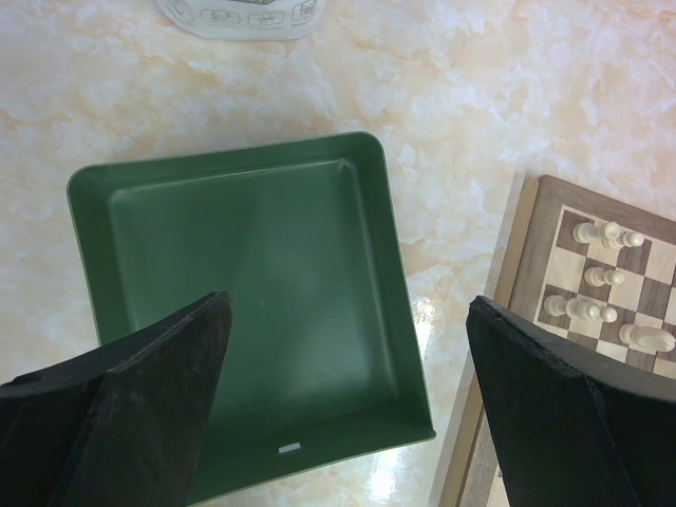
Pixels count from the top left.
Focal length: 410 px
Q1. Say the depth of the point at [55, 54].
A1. around 271 mm

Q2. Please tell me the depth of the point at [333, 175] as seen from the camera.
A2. around 309 mm

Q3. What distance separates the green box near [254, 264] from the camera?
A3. around 296 mm

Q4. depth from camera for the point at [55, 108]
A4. around 270 mm

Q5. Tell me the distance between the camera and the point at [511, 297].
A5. around 319 mm

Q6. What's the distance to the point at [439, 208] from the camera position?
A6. around 329 mm

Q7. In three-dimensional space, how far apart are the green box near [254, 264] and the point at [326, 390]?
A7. around 107 mm

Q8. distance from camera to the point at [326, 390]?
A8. around 306 mm

